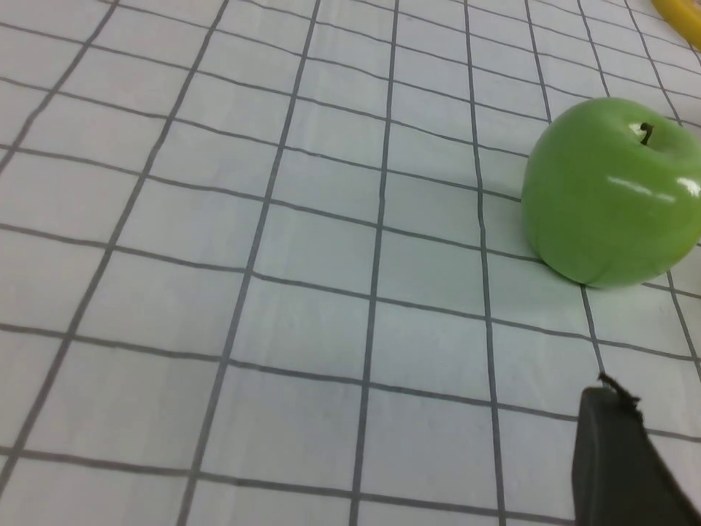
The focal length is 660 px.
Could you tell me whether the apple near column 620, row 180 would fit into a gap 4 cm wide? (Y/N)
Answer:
N.
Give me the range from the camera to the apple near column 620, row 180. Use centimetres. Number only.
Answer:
25.3
